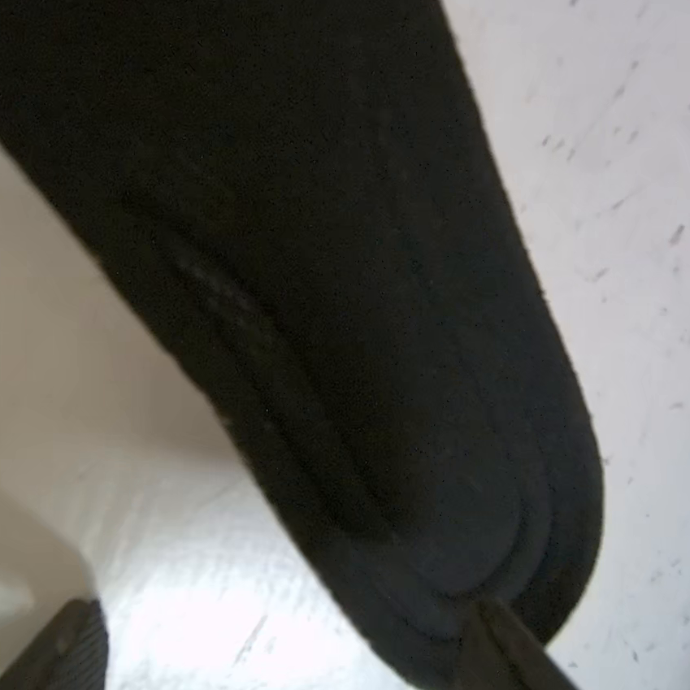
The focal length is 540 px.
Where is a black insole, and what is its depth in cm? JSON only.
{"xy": [170, 6], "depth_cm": 8.3}
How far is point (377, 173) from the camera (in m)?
0.100
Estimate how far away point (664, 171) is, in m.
0.129
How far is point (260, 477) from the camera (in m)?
0.105
